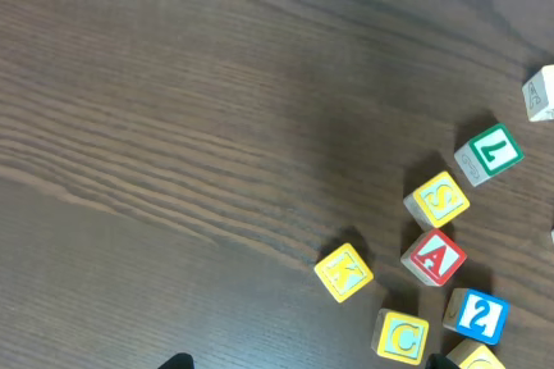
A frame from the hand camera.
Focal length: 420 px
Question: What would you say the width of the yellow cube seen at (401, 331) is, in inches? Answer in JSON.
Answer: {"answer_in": 1.3}

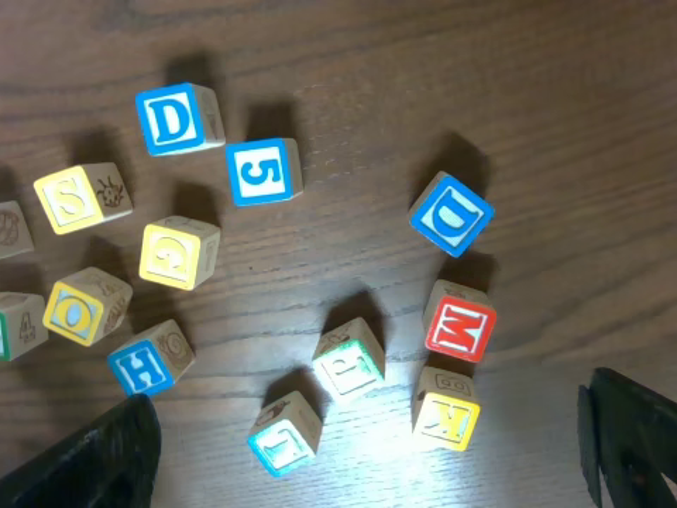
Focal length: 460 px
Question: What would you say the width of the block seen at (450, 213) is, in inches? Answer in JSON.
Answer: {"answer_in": 1.3}

